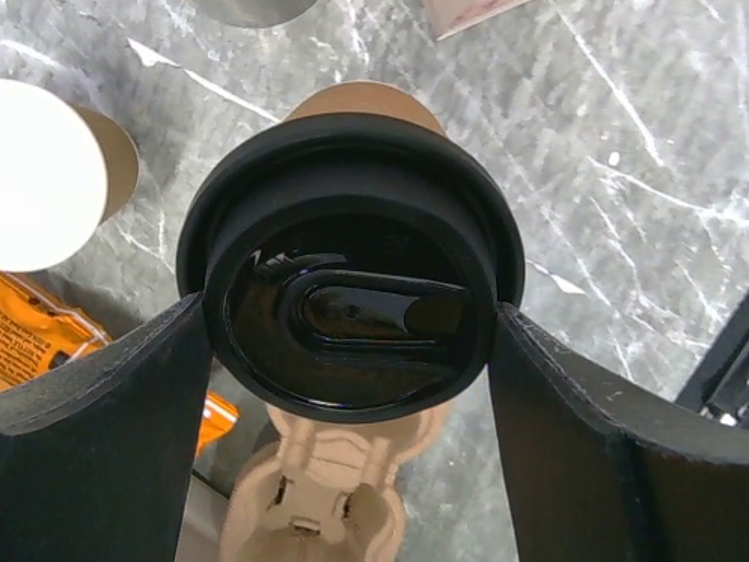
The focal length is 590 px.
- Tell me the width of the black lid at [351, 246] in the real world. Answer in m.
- Width-wise, the black lid at [351, 246] comes in at 0.076 m.
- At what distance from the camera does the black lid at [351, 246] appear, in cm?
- The range from the camera to the black lid at [351, 246] is 13.3 cm.
